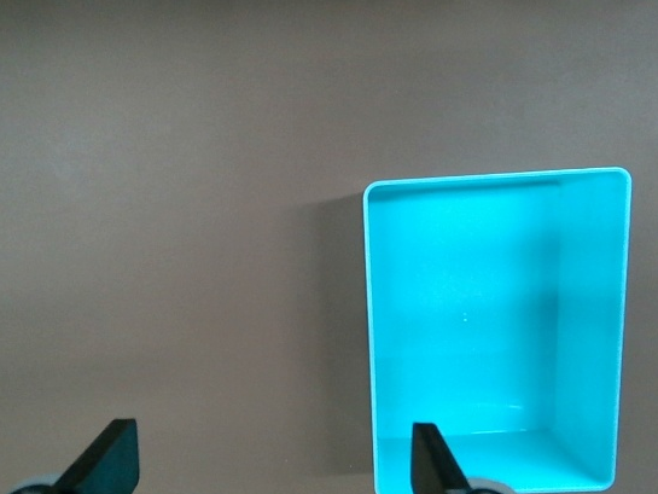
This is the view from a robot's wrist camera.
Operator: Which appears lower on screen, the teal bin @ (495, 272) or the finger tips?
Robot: the finger tips
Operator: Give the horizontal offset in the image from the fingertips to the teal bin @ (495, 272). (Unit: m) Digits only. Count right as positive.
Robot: 0.225
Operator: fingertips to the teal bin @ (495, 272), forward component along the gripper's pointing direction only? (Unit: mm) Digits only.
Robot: 366
